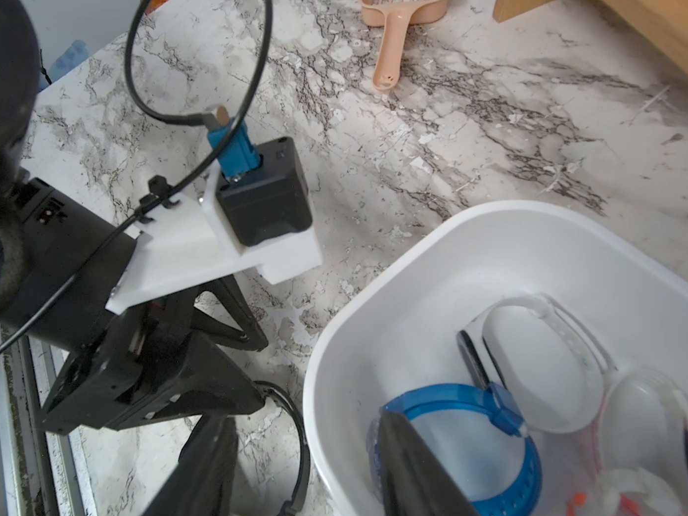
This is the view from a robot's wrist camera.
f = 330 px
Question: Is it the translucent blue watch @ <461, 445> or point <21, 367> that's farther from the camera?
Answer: The more distant is point <21, 367>.

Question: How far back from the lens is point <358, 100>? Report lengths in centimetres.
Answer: Looks like 30.8cm.

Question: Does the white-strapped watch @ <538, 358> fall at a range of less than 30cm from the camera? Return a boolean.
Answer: true

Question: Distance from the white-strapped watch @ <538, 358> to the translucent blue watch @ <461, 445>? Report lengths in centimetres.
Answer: About 6.3cm, straight-line.

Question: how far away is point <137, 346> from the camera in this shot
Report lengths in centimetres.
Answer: About 12.6cm.

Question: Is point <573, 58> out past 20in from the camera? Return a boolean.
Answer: false

